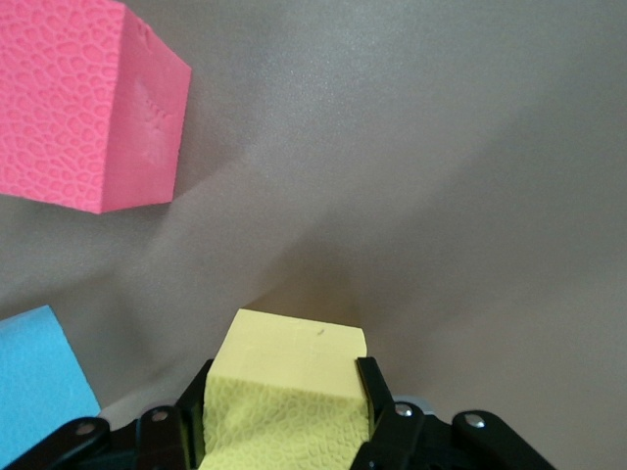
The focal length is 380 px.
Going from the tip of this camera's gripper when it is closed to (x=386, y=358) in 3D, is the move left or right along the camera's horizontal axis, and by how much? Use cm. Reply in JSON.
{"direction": "right", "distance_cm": 4.6}

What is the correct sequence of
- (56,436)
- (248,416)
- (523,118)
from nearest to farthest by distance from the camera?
(56,436)
(248,416)
(523,118)

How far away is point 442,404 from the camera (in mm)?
190

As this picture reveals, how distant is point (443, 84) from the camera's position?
0.17m

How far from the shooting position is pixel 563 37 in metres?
0.17

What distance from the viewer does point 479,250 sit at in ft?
0.58

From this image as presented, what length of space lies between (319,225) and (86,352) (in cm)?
12.9

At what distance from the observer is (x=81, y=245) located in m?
0.17

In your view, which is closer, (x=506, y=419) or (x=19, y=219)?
(x=19, y=219)

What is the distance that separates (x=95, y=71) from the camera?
4.22 inches

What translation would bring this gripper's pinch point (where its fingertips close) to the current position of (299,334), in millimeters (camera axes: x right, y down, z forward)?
(4, -17, 0)

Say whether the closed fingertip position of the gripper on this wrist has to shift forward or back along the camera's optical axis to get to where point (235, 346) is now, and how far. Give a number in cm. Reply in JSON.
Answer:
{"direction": "back", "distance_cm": 1.9}

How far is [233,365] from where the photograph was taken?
0.431 ft

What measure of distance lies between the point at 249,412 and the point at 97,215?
114mm

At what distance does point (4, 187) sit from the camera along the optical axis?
0.365 feet

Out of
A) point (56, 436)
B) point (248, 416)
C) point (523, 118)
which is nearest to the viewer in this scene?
point (56, 436)

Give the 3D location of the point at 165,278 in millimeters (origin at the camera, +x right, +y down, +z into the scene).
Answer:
(-71, 20, 177)

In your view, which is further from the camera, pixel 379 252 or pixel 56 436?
pixel 379 252

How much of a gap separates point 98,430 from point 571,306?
7.98 inches

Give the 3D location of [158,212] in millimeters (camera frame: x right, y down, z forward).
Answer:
(-72, -11, 173)

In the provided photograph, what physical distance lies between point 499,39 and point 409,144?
0.194 ft

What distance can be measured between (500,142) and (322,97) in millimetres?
83

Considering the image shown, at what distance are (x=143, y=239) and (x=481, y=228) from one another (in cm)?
15.7

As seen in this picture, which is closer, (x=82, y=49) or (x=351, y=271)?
(x=82, y=49)

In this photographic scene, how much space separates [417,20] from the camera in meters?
0.16

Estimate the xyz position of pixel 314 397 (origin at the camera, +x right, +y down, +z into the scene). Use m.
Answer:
(0.000, 0.053, 0.124)

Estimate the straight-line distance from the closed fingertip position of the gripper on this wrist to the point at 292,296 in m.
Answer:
0.04
